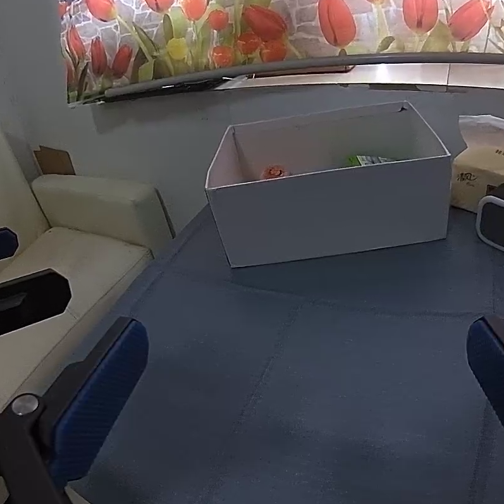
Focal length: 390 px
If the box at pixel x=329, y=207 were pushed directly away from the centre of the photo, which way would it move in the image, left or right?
right
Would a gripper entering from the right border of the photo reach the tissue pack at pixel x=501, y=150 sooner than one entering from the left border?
yes
